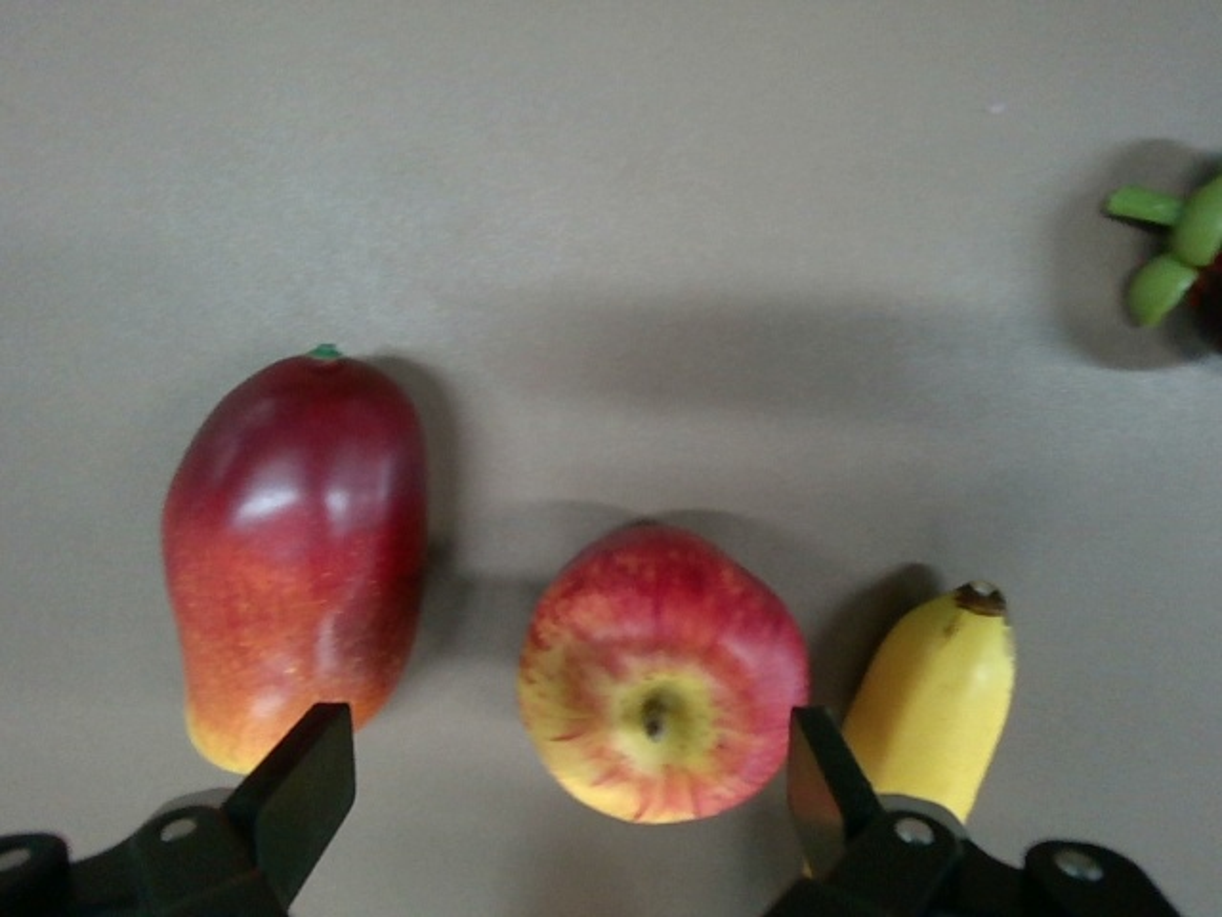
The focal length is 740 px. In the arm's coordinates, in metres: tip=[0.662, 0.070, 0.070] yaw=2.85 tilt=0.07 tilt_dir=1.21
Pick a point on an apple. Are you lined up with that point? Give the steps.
Apple: at (663, 673)
Spot straight below the gripper: (573, 724)
Gap right in the picture ≈ 0.022 m
Gap up in the picture ≈ 0.012 m
Picture right, in the arm's axes = (cos(yaw), sin(yaw)) = (cos(2.85), sin(2.85)) = (-0.958, 0.287)
Picture up, in the arm's axes = (-sin(yaw), cos(yaw)) = (-0.287, -0.958)
Move = gap right * picture right + gap up * picture up = 0.022 * (-0.958, 0.287) + 0.012 * (-0.287, -0.958) = (-0.025, -0.005) m
New position = tip + move = (0.662, 0.070) + (-0.025, -0.005) = (0.637, 0.065) m
Length of the move = sqrt((-0.025)^2 + (-0.005)^2) = 0.025 m
Lined up (within 0.02 m)? 0.025 >= 0.02, so no
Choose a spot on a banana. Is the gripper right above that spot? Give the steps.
Banana: at (923, 725)
Spot straight below the gripper: (573, 724)
Gap right in the picture ≈ 0.095 m
Gap up in the picture ≈ -0.018 m
Picture right, in the arm's axes = (cos(yaw), sin(yaw)) = (cos(2.85), sin(2.85)) = (-0.958, 0.287)
Picture up, in the arm's axes = (-sin(yaw), cos(yaw)) = (-0.287, -0.958)
Move = gap right * picture right + gap up * picture up = 0.095 * (-0.958, 0.287) + (-0.018) * (-0.287, -0.958) = (-0.086, 0.045) m
New position = tip + move = (0.662, 0.070) + (-0.086, 0.045) = (0.576, 0.115) m
Length of the move = sqrt((-0.086)^2 + 0.045^2) = 0.097 m
Lined up (within 0.02 m)? 0.097 >= 0.02, so no
